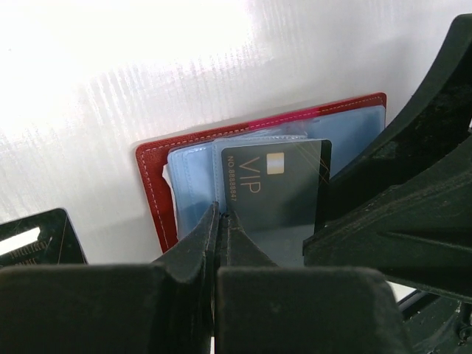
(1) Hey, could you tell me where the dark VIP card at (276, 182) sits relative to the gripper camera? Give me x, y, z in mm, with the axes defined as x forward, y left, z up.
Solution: (150, -20, -1)
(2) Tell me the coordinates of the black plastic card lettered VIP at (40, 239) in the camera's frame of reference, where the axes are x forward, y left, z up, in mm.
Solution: (132, 91, -27)
